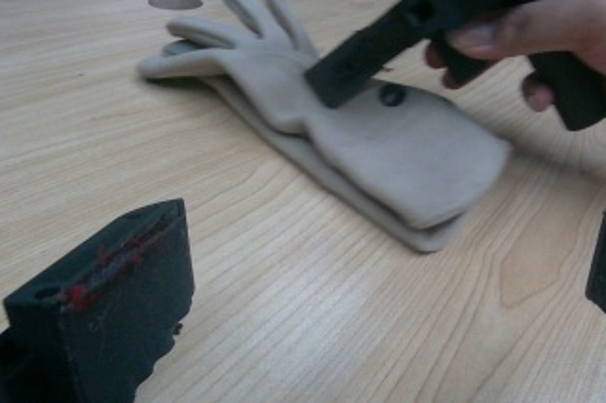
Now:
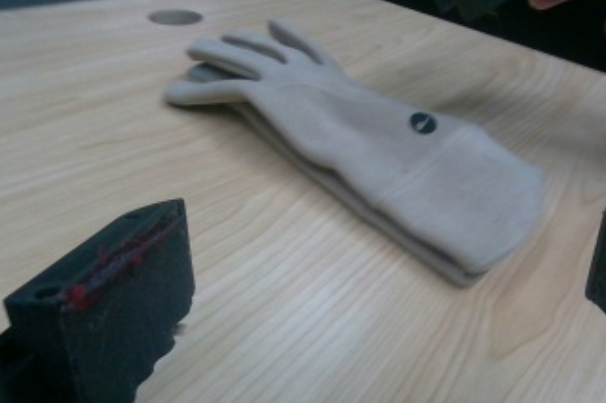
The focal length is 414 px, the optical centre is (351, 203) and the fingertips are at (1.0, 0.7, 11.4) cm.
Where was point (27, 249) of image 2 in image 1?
[43, 211]
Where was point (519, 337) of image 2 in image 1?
[528, 289]
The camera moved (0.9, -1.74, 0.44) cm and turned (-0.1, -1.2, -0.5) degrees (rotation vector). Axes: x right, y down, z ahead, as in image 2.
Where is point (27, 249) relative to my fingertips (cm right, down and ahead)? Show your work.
Same point in image 1: (43, 211)
Lens distortion: small
Corrected for the turn = (43, 211) rotated by (0.1, 1.2, 0.5) degrees = (56, 208)
Parallax in y = 208 − 249 = -41 px
Pixels from centre = 208 − 203 = 5 px
Depth = (focal length × move down − pixels from centre × move ahead) / parallax = (414 × (-1.74) − 5 × 0.44) / (-41) = (-720.36 − 2.2) / (-41) = -722.56 / (-41) = 17.6 cm
Right of the camera ≈ -14.0 cm
Down from the camera ≈ 2.0 cm
From the fingertips = (right, down, depth) − fingertips = (-14.0, 2.0, 17.6) − (1.0, 0.7, 11.4) = (-15.0, 1.3, 6.2) cm
Between the fingers? no
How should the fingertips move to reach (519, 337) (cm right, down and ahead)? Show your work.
Same point in image 1: (528, 289)
Lens distortion: small
Corrected for the turn = (528, 289) rotated by (0.1, 1.2, 0.5) degrees = (538, 291)
Parallax in y = 291 − 337 = -46 px
Pixels from centre = 291 − 203 = 88 px
Depth = (focal length × move down − pixels from centre × move ahead) / parallax = (414 × (-1.74) − 88 × 0.44) / (-46) = (-720.36 − 38.72) / (-46) = -759.08 / (-46) = 16.5 cm
Right of the camera = (x − centre x) × depth / focal length = (519 − 351) × 16.5 / 414 = 6.7 cm
Down from the camera = (y − centre y) × depth / focal length = (337 − 203) × 16.5 / 414 = 5.3 cm
From the fingertips = (right, down, depth) − fingertips = (6.7, 5.3, 16.5) − (1.0, 0.7, 11.4) = (5.7, 4.6, 5.1) cm
Between the fingers? no
